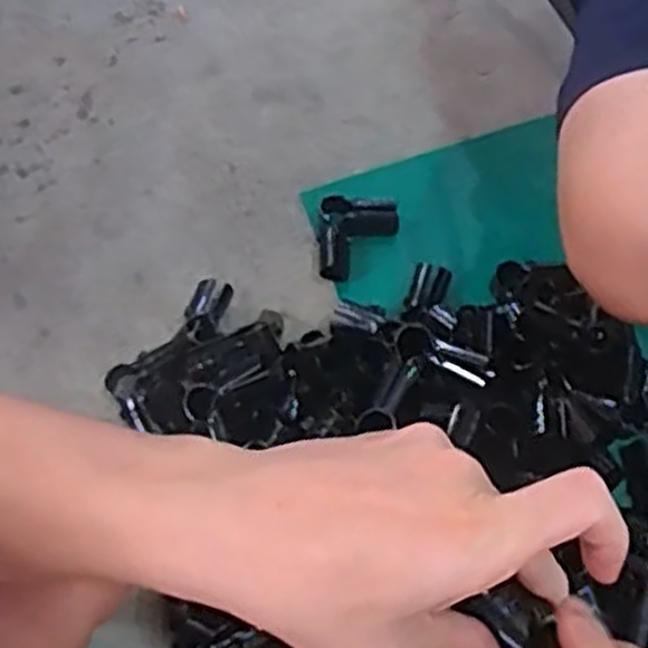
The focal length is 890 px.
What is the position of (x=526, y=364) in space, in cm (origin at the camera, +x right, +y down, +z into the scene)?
(16.7, 3.3, 74.0)

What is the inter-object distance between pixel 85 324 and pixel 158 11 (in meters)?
0.371

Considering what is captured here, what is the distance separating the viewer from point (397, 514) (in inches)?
12.15

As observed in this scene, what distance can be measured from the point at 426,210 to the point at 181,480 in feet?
2.074

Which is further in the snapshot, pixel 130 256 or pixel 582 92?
pixel 130 256

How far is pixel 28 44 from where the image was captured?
37.92 inches

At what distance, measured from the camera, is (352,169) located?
0.915 metres

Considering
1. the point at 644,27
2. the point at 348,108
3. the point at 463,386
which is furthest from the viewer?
the point at 348,108

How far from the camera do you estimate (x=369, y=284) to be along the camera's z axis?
0.891m

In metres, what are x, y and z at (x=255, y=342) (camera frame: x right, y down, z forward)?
(-0.061, 0.015, 0.804)

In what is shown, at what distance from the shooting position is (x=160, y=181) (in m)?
0.920

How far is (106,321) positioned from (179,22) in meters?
0.352

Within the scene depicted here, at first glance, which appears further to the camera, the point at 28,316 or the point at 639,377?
the point at 28,316

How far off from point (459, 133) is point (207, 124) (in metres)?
0.271

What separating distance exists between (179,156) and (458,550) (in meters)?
0.702

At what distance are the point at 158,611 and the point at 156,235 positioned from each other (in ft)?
1.147

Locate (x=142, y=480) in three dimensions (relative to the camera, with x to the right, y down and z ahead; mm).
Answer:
(-63, 54, 321)

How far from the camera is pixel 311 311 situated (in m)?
0.879

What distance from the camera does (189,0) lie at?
99.0cm

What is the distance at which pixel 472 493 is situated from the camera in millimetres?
317

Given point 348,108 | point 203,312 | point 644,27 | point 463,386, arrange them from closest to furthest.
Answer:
point 644,27 < point 463,386 < point 203,312 < point 348,108

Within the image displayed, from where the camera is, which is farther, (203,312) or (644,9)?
(203,312)

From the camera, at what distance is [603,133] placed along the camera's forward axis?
1.702 feet
